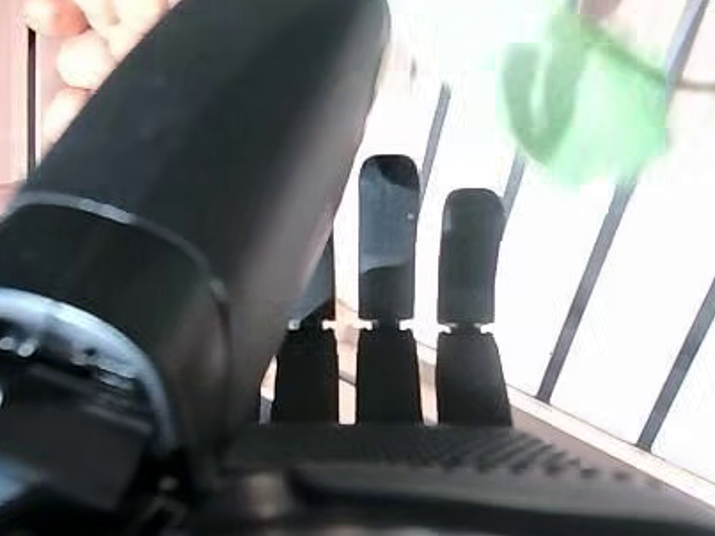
* **less depth (the surface at [591, 4] vs the surface at [196, 45]):** surface at [196, 45]
* **Distance (the surface at [245, 210], the surface at [224, 103]) (centimeters):** 1.3
* **farther item, the surface at [263, 149] vs the surface at [637, 460]:** surface at [637, 460]
* **viewer distance to the surface at [245, 210] (centimeters):** 6.0
* **the surface at [637, 460] / the surface at [54, 181] distance (centimeters):** 43.0
* **Euclidean the surface at [196, 45]–the surface at [591, 4] (centimeters):** 38.3
* **the surface at [224, 103] camera depth (centimeters):** 6.1
